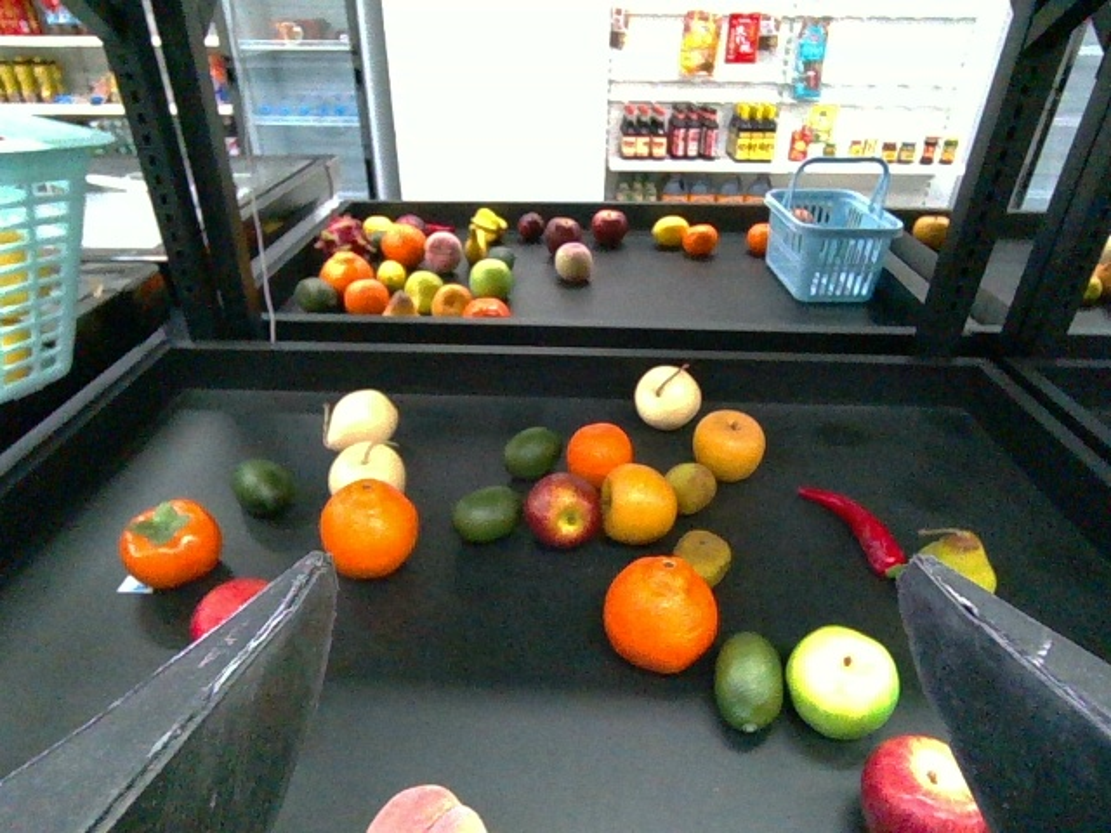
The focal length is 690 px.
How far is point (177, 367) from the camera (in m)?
0.98
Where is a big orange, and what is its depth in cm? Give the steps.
Location: (662, 606)
Edges: (618, 573), (701, 655)
Size in pixels = sqrt((701 - 618)^2 + (655 - 573)^2) = 117 px
True size: about 9.5 cm
Distance = focal length * true size / size in pixels = 690 * 9.5 / 117 = 56.0 cm
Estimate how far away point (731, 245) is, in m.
1.60
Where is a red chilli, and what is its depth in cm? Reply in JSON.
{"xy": [886, 556], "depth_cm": 68.7}
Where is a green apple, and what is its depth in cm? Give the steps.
Location: (842, 675)
Edges: (805, 719), (879, 644)
Size in pixels = sqrt((879 - 805)^2 + (719 - 644)^2) = 105 px
True size: about 8.3 cm
Distance = focal length * true size / size in pixels = 690 * 8.3 / 105 = 54.5 cm
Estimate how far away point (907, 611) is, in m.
0.10
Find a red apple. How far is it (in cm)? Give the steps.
Location: (561, 504)
Edges: (523, 510), (599, 510)
Size in pixels = 599 - 523 = 76 px
True size: about 7.8 cm
Distance = focal length * true size / size in pixels = 690 * 7.8 / 76 = 70.8 cm
